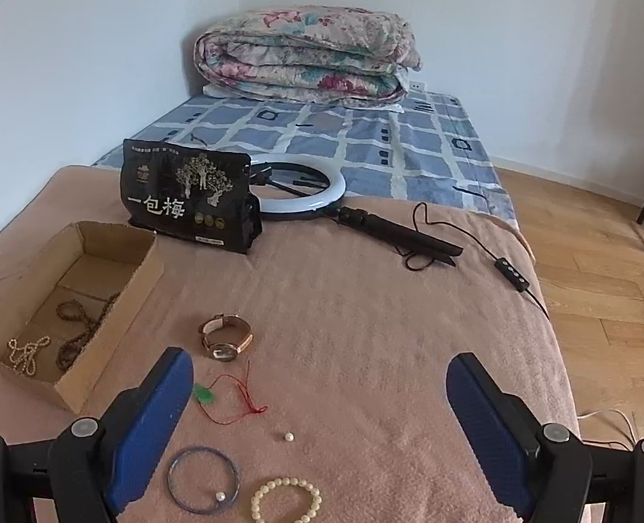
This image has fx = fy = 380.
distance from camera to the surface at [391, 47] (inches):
39.2
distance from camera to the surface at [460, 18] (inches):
50.7
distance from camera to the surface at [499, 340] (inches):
18.0
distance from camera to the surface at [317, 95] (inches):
46.3
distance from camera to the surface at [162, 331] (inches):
17.2
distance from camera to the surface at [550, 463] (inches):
2.5
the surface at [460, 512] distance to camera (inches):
11.4
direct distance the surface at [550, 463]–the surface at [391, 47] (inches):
46.0
